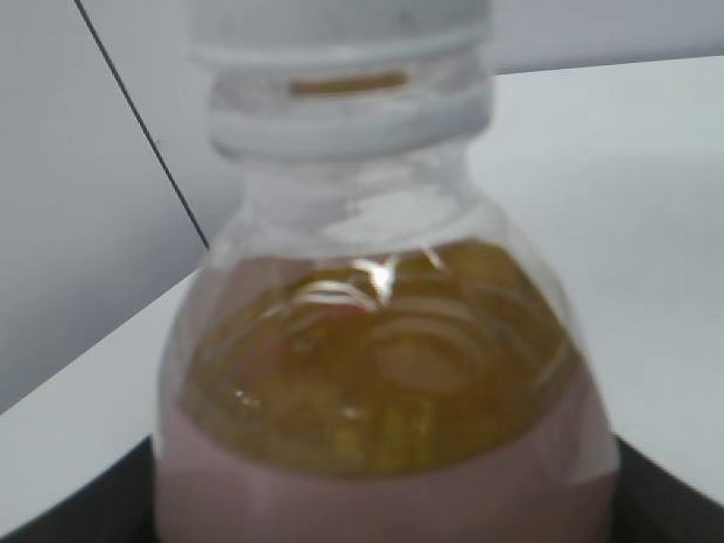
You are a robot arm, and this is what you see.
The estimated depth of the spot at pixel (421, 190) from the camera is 46.5 centimeters.
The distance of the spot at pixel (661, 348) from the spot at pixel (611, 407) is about 4.1 centimeters.
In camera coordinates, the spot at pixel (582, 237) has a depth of 35.3 centimeters.
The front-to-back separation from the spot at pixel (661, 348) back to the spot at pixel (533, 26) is 36.3 centimeters.
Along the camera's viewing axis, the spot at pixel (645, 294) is 29.7 centimeters out.
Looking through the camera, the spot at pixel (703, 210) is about 33.8 centimeters away.
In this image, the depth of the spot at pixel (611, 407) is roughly 25.0 centimeters.
